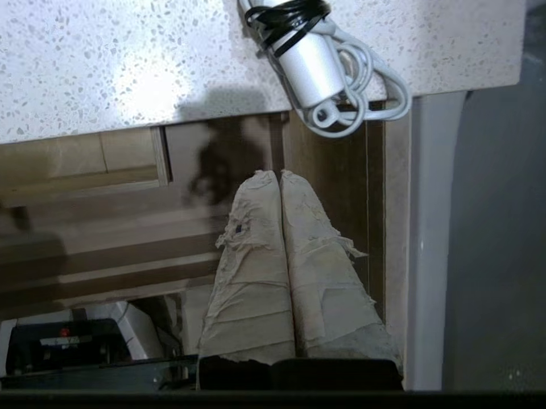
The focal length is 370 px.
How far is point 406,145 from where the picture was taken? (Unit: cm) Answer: about 65.0 cm
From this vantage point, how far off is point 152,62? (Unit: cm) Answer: about 29.1 cm
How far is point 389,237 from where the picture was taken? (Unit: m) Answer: about 0.691 m
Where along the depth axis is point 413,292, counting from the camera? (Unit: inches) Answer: about 27.8 in
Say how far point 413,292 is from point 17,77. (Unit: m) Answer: about 0.688 m
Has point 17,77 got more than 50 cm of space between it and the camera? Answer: nope
